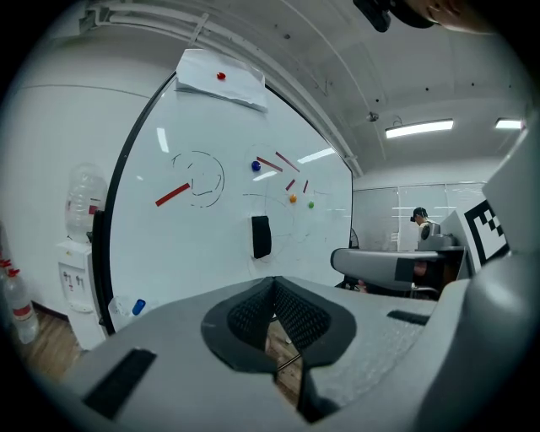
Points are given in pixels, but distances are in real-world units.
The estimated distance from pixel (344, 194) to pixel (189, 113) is 35.9 inches.
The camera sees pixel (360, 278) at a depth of 3.7 inches.
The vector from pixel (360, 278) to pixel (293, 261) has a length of 15.0 inches.
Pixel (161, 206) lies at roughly 8.4 inches from the camera.
